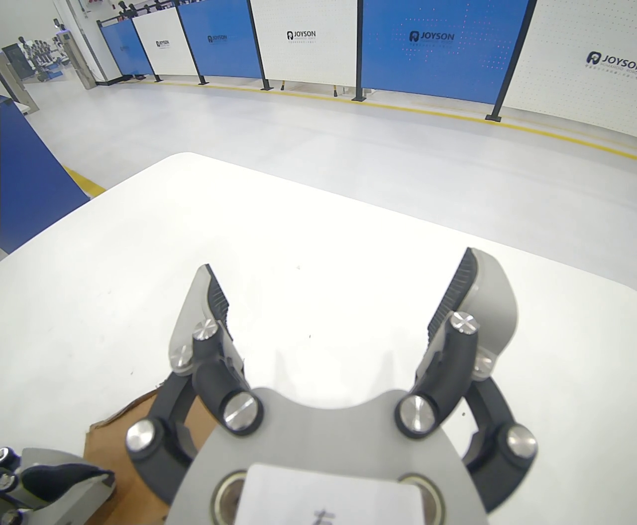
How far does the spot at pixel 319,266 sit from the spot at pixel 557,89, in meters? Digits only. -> 2.77
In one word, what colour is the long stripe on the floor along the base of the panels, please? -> Yellow
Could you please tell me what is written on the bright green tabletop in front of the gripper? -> The tabletop is white, not green.
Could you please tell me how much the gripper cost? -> Sorry, the photo can't show its price.
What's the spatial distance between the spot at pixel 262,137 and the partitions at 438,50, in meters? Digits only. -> 1.83
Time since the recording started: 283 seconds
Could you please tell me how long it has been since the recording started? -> 283 seconds
